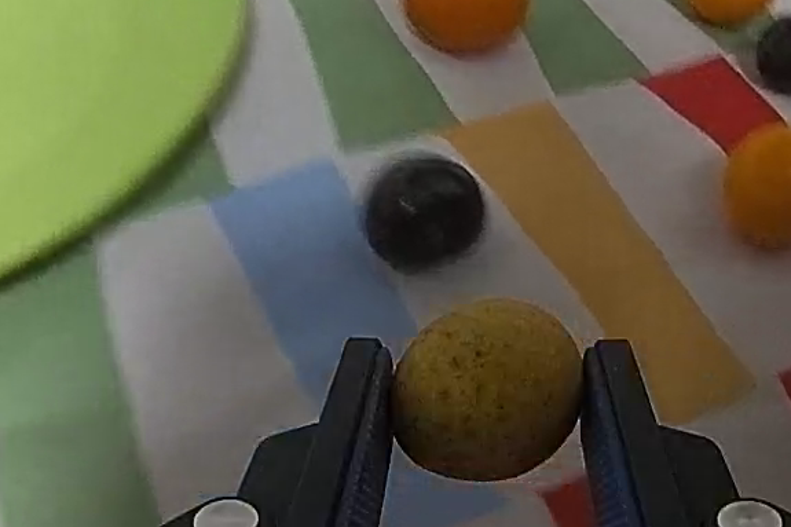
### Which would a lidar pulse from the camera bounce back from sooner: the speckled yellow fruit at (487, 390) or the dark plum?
the speckled yellow fruit

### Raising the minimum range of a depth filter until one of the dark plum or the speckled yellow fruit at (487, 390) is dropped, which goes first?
the speckled yellow fruit

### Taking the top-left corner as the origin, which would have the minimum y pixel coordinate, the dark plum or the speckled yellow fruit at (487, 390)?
the dark plum

